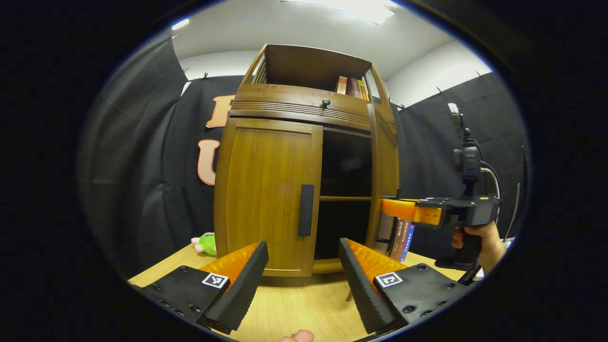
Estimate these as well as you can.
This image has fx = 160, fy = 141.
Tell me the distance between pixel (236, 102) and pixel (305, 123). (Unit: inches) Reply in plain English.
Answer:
Looks like 8.7 inches.
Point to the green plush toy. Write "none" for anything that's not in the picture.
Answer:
(206, 243)
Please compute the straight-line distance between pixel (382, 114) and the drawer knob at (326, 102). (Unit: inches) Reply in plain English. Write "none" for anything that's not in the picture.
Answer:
That's roughly 8.7 inches.
